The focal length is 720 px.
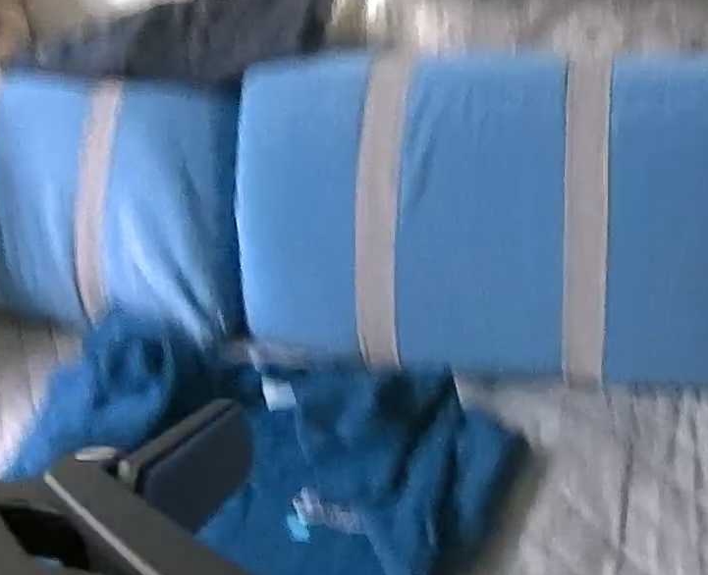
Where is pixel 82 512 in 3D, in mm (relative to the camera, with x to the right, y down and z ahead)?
(-33, 27, 81)

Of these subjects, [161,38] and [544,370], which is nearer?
[544,370]

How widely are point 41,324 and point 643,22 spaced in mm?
858

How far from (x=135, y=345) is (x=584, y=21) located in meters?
0.585

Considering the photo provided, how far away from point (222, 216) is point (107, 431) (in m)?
0.280

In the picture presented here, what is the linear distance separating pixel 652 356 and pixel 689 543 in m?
0.211

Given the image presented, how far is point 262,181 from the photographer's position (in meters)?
0.793

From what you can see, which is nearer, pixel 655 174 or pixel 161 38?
pixel 655 174

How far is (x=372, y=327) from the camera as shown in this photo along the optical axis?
776 mm

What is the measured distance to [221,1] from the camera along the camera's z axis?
0.890 metres

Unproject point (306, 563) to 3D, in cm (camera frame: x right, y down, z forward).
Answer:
(-4.5, 22.6, 57.2)

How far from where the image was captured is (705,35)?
67.8 cm

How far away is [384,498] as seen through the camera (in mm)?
626

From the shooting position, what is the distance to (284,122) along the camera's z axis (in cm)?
77.2

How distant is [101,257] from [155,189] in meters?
0.114

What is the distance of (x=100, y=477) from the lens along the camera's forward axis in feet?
0.293

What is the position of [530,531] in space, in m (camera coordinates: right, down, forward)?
(0.138, 0.202, 0.564)

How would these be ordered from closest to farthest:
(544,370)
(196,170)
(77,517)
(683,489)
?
(77,517) < (683,489) < (544,370) < (196,170)

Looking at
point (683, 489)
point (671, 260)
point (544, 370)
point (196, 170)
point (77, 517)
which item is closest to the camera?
point (77, 517)

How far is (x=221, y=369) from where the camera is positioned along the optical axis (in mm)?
799

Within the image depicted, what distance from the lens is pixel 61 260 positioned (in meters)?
0.881

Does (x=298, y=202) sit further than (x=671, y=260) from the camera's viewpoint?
Yes

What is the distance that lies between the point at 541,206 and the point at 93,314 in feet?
1.879
